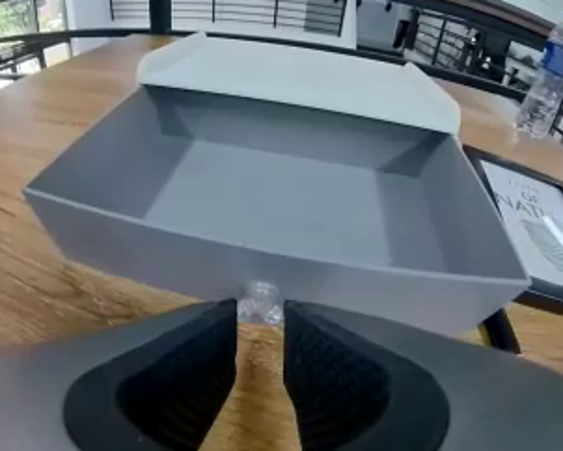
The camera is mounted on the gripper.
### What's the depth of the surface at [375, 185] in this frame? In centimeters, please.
From the lens, the surface at [375, 185] is about 19.7 centimeters away.

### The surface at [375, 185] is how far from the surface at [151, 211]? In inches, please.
The surface at [151, 211] and the surface at [375, 185] are 5.9 inches apart.

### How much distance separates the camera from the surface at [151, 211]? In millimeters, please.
The surface at [151, 211] appears at a camera distance of 150 millimeters.

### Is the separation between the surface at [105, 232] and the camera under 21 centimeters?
Yep

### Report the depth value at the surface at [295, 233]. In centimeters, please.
The estimated depth of the surface at [295, 233] from the camera is 15.5 centimeters.

